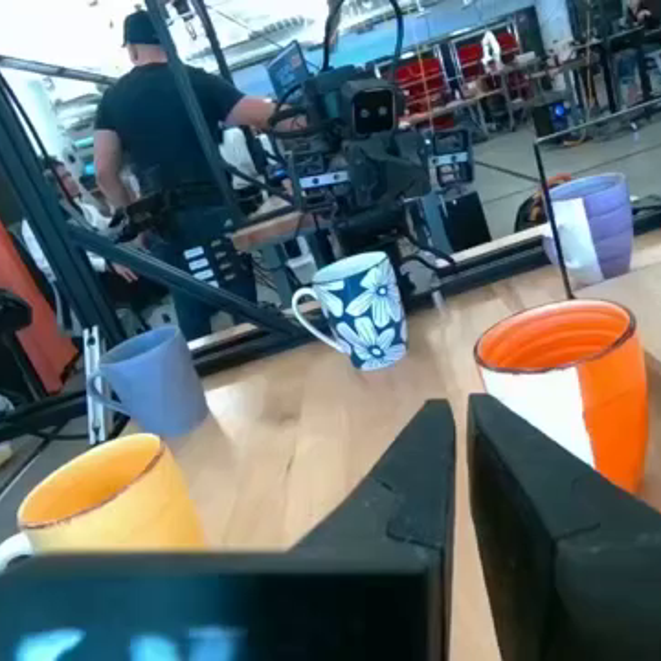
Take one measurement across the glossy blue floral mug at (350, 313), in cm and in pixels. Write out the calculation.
Real span ~ 11.7 cm
Endpoints: (333, 262), (369, 370)
Span in the image = sqrt((369 - 333)**2 + (370 - 262)**2) = 114 px
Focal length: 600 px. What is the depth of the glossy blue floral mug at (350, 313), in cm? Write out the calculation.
Depth = focal length * real span / span in the image = 600 * 11.7 / 114 = 61.6 cm
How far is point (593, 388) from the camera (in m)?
0.294
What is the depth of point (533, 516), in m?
0.069
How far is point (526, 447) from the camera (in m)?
0.086
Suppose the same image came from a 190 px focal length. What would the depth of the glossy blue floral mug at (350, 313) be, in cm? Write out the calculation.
Depth = focal length * real span / span in the image = 190 * 11.7 / 114 = 19.5 cm
